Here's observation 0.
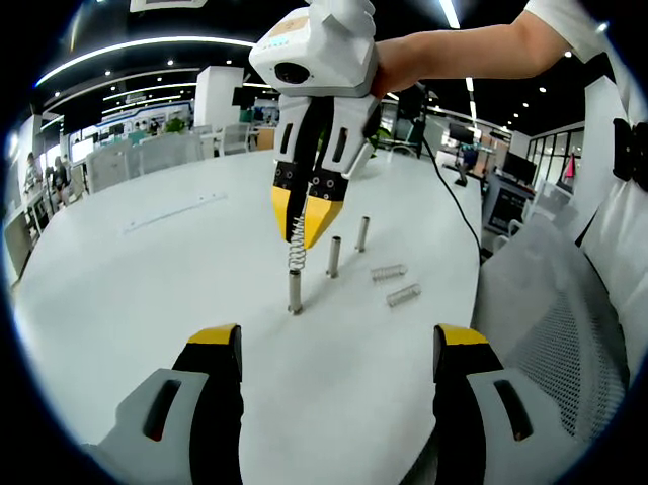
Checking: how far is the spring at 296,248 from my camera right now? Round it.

Close to 0.18 m.

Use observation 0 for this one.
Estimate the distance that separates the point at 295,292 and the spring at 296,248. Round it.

I get 0.05 m.

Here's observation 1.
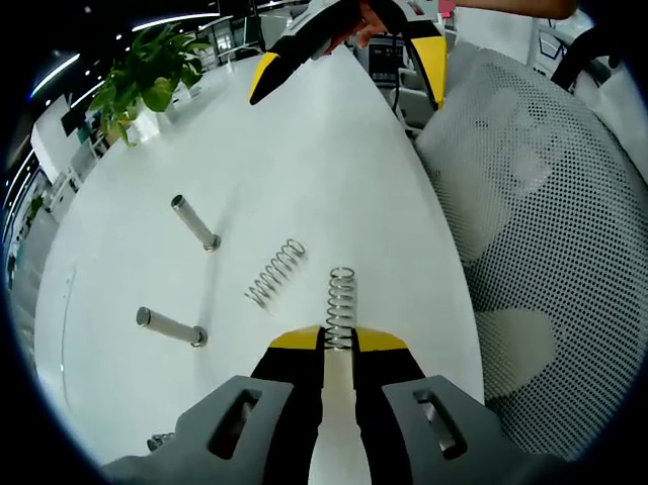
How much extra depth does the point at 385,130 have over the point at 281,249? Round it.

About 0.09 m further away.

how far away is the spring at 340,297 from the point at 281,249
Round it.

0.06 m or so.

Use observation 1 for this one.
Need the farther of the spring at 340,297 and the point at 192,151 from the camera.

The point at 192,151, by depth.

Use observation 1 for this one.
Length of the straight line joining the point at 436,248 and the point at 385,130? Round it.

About 0.18 m apart.

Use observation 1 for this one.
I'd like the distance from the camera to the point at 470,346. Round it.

0.11 m or so.

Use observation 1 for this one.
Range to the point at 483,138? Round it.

The camera is 0.15 m from the point at 483,138.

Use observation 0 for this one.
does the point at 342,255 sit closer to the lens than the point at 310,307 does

no

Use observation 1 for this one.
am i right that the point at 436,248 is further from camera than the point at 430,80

yes

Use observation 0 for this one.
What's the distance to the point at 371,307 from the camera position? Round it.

Estimated at 0.24 m.

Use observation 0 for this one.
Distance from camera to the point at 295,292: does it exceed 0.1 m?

yes

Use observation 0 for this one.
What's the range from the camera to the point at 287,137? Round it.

About 0.16 m from the camera.

